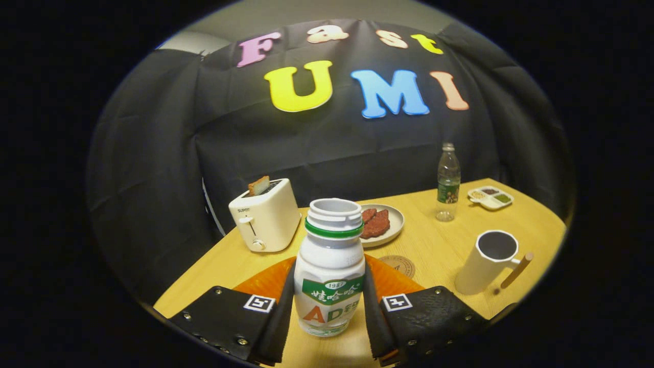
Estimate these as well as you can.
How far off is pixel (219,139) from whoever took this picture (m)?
0.614
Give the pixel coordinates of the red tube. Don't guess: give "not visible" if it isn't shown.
not visible
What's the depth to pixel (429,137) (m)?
0.614
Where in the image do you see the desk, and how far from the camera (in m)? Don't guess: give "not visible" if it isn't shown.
(439,246), 0.292 meters
